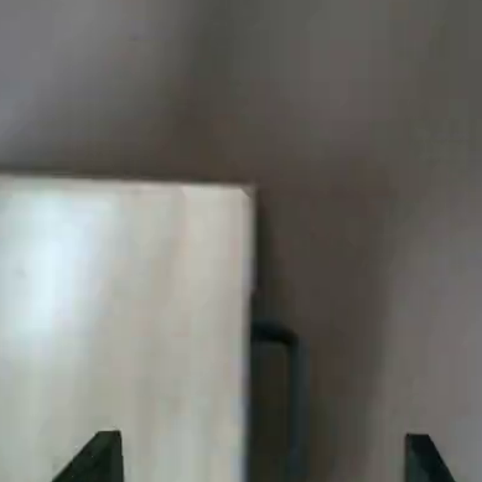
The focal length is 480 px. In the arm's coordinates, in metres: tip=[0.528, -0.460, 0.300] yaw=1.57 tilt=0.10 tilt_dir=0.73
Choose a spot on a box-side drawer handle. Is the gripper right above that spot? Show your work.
Box-side drawer handle: at (296, 438)
Going straight down, the gripper lands at: (267, 274)
Offset right in the image: about 0.028 m
Offset up in the image: about -0.170 m
Image right, in the arm's axes = (cos(yaw), sin(yaw)) = (cos(1.57), sin(1.57)) = (0.001, 1.000)
Image up, in the arm's axes = (-sin(yaw), cos(yaw)) = (-1.000, 0.001)
Move = offset right * image right + offset up * image up = 0.028 * (0.001, 1.000) + (-0.170) * (-1.000, 0.001) = (0.170, 0.028) m
Target = tip + move = (0.528, -0.460) + (0.170, 0.028) = (0.698, -0.432) m
Distance to move = sqrt(0.170^2 + 0.028^2) = 0.172 m
Lined up (within 0.02 m)? 0.172 >= 0.02, so no
